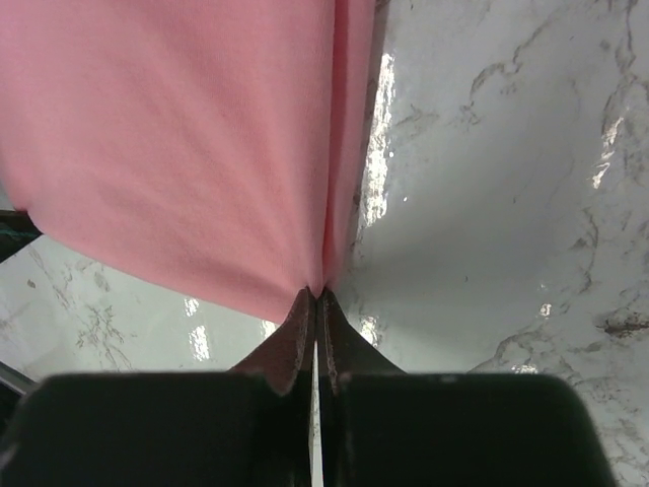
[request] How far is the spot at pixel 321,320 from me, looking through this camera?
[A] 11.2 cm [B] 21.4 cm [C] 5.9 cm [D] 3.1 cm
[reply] [A] 11.2 cm
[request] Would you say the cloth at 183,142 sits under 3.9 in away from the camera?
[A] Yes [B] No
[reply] [B] No
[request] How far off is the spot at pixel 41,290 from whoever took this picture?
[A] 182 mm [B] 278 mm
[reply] [B] 278 mm
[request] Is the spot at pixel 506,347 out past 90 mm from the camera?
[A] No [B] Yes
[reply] [B] Yes
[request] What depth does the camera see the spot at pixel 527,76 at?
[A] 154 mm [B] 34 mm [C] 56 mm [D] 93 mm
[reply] [D] 93 mm
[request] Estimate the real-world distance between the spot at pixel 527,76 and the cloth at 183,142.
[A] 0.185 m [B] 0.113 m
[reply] [B] 0.113 m
